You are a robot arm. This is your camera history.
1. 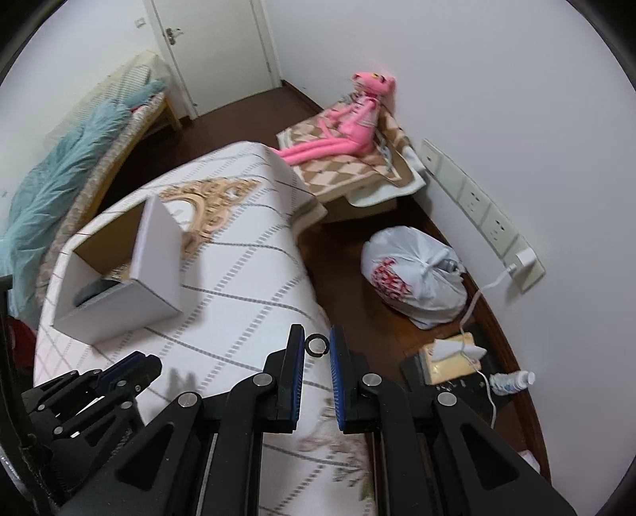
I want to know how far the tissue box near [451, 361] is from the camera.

45.8 centimeters

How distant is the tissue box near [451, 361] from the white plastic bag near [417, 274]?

21.5 centimeters

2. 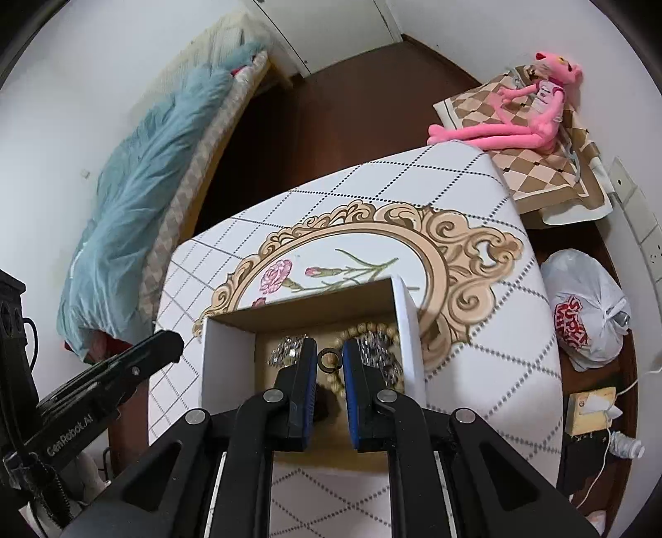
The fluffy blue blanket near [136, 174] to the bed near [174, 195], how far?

17.0 centimeters

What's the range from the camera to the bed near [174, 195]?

61.2 centimeters

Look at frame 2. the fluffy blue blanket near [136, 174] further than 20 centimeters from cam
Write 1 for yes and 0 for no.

1

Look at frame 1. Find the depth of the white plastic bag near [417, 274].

48.6 centimeters

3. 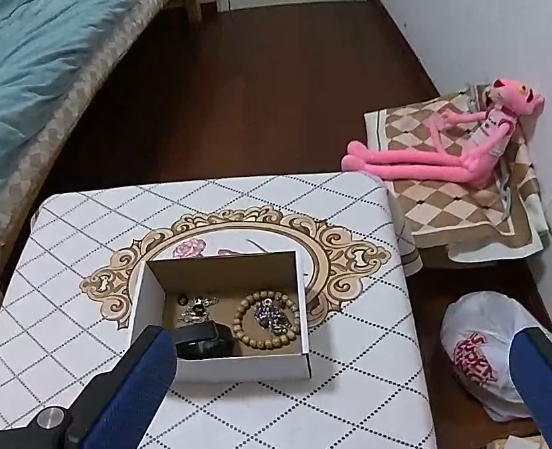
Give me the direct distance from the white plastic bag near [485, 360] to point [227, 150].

106.2 centimeters

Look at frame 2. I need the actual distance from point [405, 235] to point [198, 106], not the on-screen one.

98.5 centimeters

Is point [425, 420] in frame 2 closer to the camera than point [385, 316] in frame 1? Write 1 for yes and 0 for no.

1

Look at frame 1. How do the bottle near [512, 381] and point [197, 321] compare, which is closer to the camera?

point [197, 321]

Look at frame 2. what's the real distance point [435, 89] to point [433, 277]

130.1 centimeters

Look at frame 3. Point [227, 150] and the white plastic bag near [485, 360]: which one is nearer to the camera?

the white plastic bag near [485, 360]

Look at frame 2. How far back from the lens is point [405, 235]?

23.8 centimeters

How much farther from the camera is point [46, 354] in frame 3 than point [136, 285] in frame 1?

29.6 centimeters

